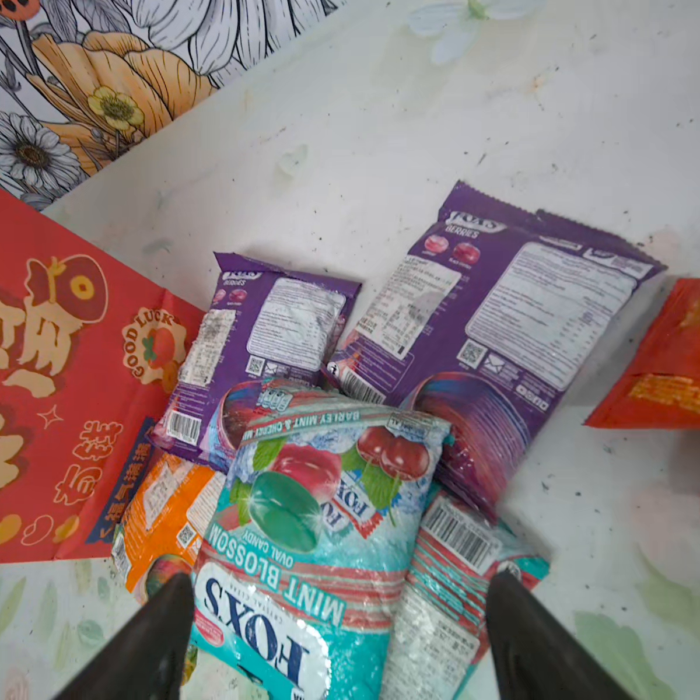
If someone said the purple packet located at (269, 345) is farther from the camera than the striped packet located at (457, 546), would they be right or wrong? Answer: Right.
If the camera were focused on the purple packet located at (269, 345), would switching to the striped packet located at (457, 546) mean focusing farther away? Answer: No.
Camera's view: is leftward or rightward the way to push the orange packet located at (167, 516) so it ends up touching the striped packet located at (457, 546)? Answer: Rightward.
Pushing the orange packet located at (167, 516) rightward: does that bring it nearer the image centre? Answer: Yes.
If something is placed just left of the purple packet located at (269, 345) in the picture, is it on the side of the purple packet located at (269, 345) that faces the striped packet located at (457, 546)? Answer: No.
